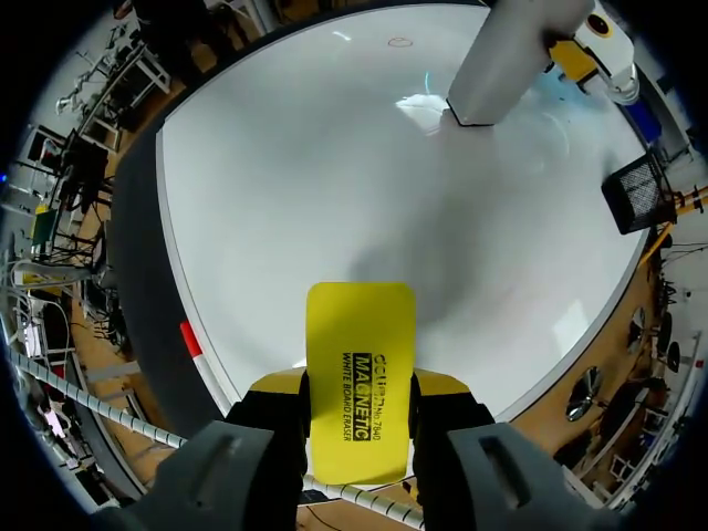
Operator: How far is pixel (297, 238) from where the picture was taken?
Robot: approximately 183 mm
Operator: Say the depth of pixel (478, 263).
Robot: approximately 168 mm
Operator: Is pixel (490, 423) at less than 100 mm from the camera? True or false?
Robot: true
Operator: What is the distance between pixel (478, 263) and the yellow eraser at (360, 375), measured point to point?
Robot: approximately 132 mm
